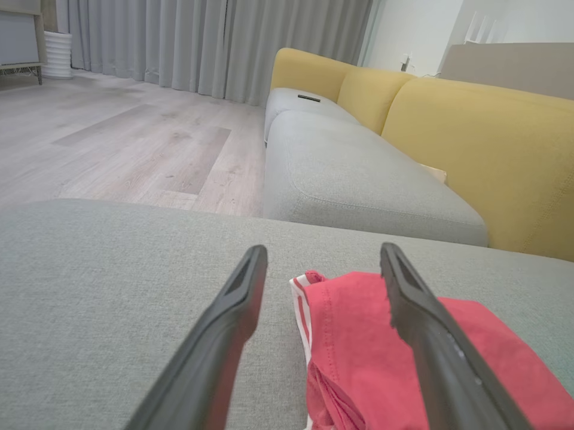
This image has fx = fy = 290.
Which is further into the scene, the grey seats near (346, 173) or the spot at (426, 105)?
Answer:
The spot at (426, 105), by depth.
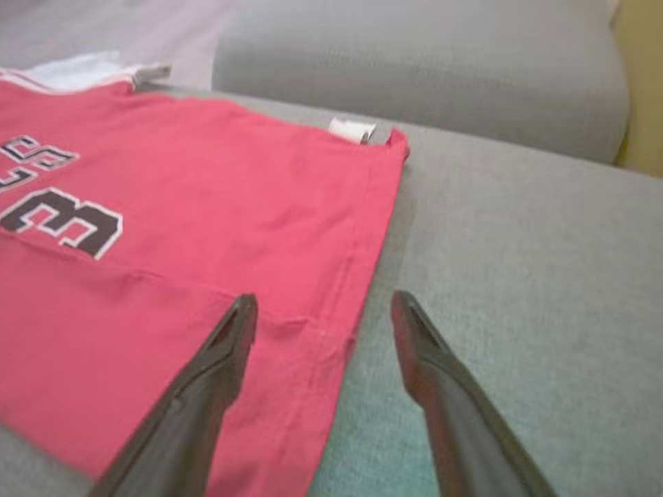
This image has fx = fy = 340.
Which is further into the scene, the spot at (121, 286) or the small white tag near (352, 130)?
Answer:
The small white tag near (352, 130), by depth.
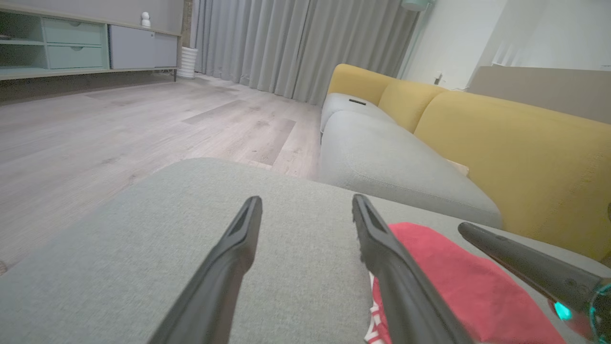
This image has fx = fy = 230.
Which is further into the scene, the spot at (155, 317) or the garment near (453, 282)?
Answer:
The garment near (453, 282), by depth.
